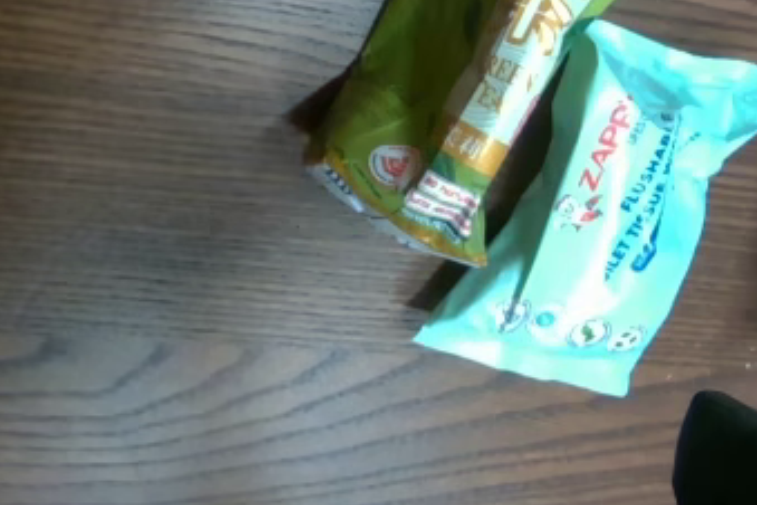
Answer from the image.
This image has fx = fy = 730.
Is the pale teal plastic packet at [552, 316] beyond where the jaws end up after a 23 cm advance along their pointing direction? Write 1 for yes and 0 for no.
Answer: 0
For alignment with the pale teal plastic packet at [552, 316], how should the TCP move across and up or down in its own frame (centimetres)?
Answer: 8.7 cm right, then 7.1 cm down
